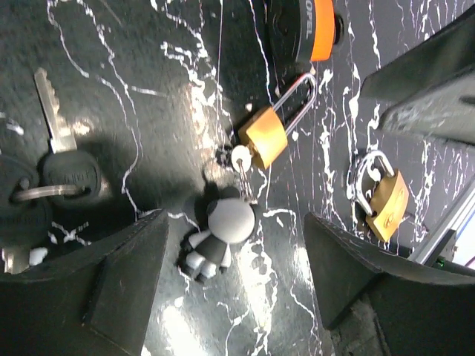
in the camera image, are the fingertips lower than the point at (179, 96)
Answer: yes
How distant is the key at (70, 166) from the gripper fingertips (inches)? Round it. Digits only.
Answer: 3
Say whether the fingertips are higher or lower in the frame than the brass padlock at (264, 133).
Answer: lower
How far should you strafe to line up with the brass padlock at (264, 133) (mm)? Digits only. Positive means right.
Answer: +17
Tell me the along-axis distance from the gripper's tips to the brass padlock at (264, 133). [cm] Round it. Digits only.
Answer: 5
